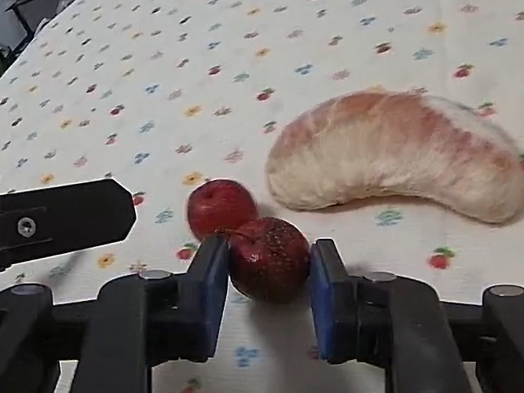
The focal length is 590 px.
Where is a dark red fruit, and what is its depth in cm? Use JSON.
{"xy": [266, 248], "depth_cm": 13.8}
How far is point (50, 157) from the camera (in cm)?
29.9
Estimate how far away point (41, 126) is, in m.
0.333
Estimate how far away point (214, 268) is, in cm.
11.5
